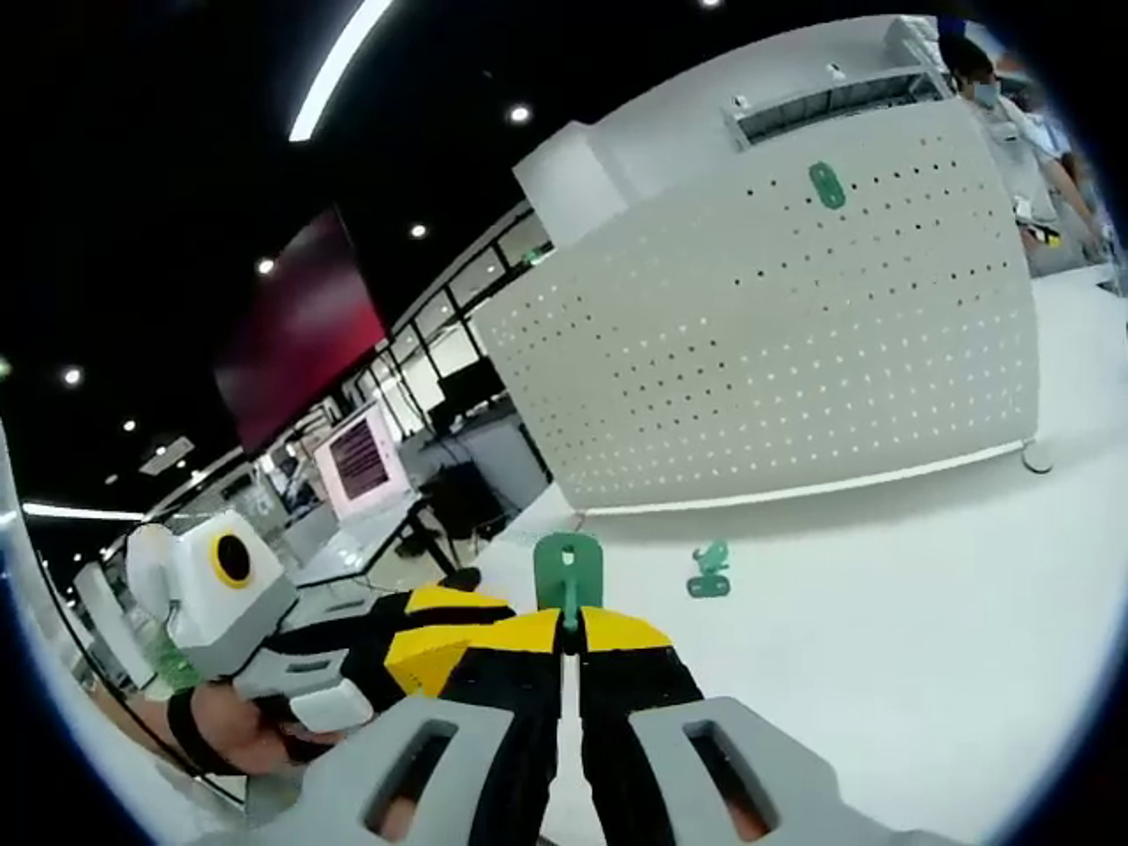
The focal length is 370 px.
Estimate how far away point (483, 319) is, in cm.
52.5
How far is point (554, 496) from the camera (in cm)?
75.0
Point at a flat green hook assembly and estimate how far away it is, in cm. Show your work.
Position in the image: (570, 573)
Edge pixels: (534, 580), (603, 580)
Apparent span = 603 − 534 = 69 px
Actual span ≈ 2.5 cm
Depth = focal length × actual span ÷ apparent span = 370 × 2.5 ÷ 69 = 13.4 cm
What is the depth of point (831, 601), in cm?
23.5
